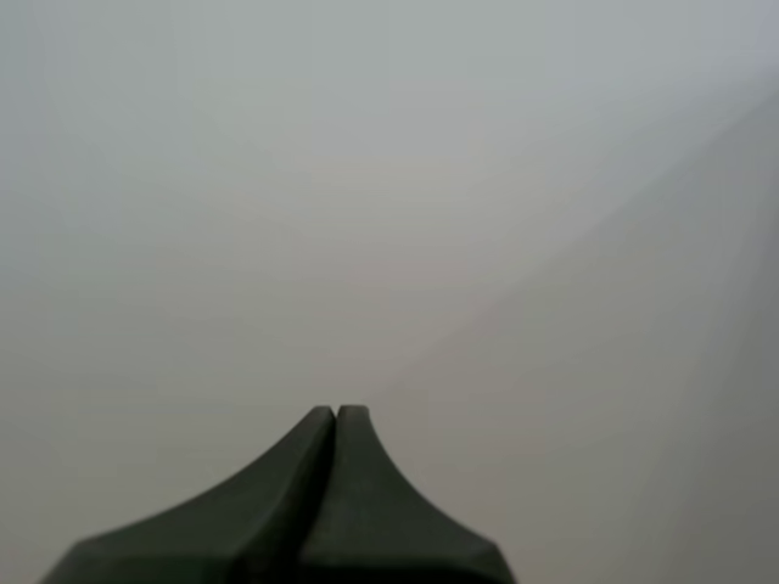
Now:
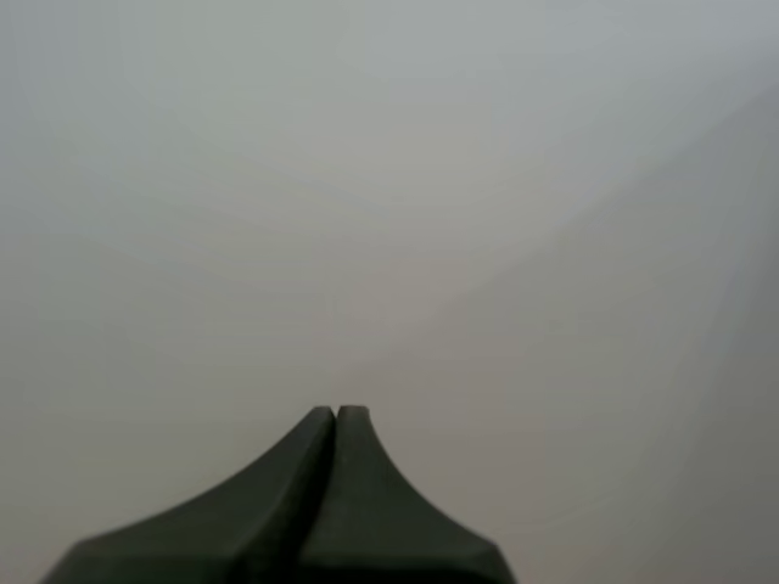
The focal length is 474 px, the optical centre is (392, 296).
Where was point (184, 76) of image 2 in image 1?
[180, 134]
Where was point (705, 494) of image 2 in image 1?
[716, 517]
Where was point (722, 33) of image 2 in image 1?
[691, 67]
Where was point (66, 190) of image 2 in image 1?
[70, 248]
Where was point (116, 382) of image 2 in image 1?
[122, 433]
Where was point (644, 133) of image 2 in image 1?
[625, 163]
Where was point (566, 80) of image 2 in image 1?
[546, 118]
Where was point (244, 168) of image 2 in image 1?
[240, 218]
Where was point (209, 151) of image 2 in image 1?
[206, 204]
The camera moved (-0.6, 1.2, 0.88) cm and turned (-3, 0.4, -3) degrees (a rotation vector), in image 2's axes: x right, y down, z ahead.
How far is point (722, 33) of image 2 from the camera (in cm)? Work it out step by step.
Match in image 1: (691, 67)
Lens distortion: small
Without the rotation = (691, 67) rotated by (3, -0.4, 3) degrees = (707, 53)
Disparity in y = 53 - 33 = 20 px
Pixels from centre = 53 - 296 = -243 px
Depth = (focal length × move down - pixels from centre × move ahead) / disparity = (474 × 1.2 - (-243) × 0.88) / 20 = (568.8 - (-213.84)) / 20 = 782.64 / 20 = 39.1 cm
